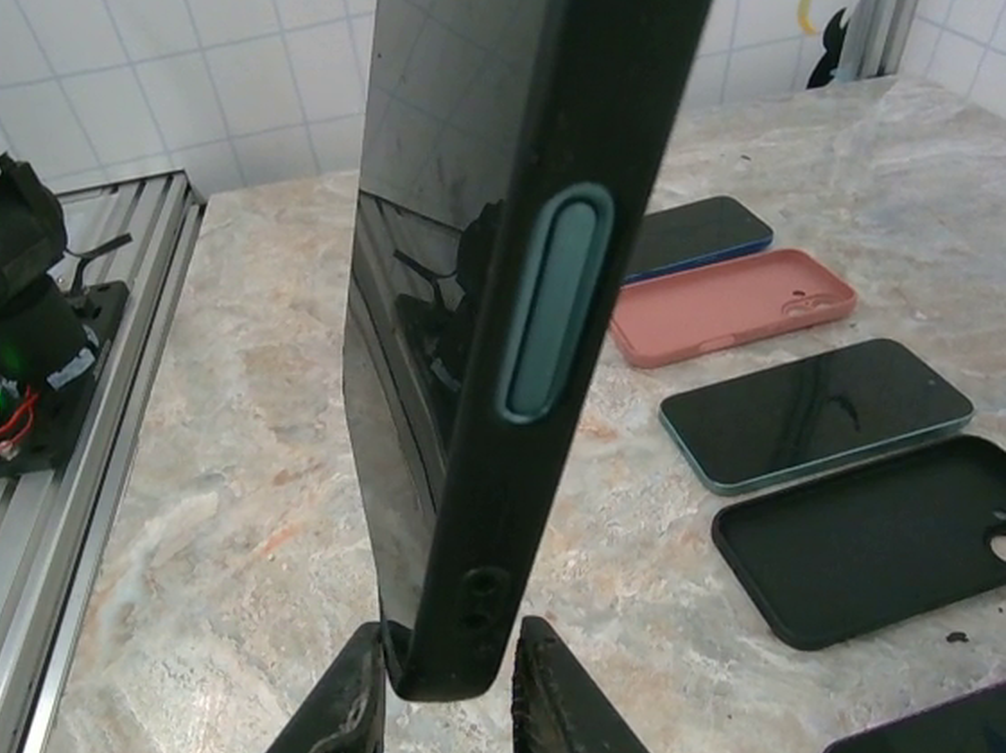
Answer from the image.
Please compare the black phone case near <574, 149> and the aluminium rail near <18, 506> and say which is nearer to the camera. It looks like the black phone case is nearer.
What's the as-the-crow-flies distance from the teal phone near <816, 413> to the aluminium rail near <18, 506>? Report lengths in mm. Around 456 millimetres, point to point.
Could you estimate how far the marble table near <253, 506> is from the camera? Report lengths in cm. Estimated at 38.6 centimetres.
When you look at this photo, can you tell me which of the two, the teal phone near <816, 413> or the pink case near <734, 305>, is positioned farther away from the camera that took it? That's the pink case.
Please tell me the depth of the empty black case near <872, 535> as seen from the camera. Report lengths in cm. The camera is 32.0 centimetres from the empty black case near <872, 535>.
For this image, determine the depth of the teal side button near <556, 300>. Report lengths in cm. Roughly 5.2 centimetres from the viewpoint.
